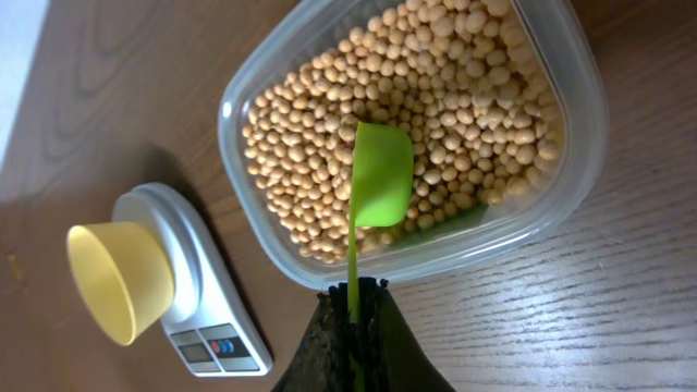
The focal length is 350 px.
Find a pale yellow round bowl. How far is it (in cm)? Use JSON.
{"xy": [120, 262], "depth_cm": 29.2}
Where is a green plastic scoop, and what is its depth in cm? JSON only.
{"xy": [383, 154], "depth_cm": 14.6}
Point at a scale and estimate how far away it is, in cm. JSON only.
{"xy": [211, 333], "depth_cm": 36.0}
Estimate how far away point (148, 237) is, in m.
0.33
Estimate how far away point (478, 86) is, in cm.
13.9
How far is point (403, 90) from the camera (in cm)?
15.5
